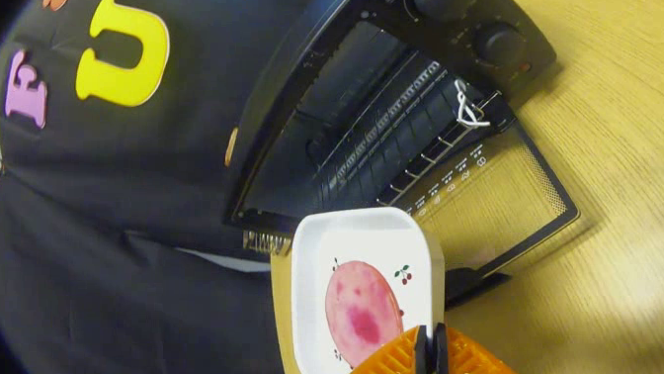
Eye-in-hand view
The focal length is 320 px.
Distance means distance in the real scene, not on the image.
1. If I drew a straight line from the point at (517,90) to the point at (568,135), how long would it be?
approx. 6.4 centimeters
2. Need the farther of the point at (265,345) and the point at (540,198) from the camera.
the point at (265,345)
3. What's the distance to the point at (517,90) from the camera position?
approx. 22.8 centimeters
4. How far is the point at (483,332) from the point at (581,116)?
approx. 22.8 centimeters
5. Estimate the camera's range to the point at (483,332).
approx. 22.0 centimeters
6. which of the point at (633,336) and the point at (568,135) does the camera see from farther away
the point at (568,135)
7. dist the point at (633,336) to the point at (540,198)?
approx. 14.4 centimeters
8. What depth does the camera see the point at (581,116) at?
approx. 19.0 centimeters
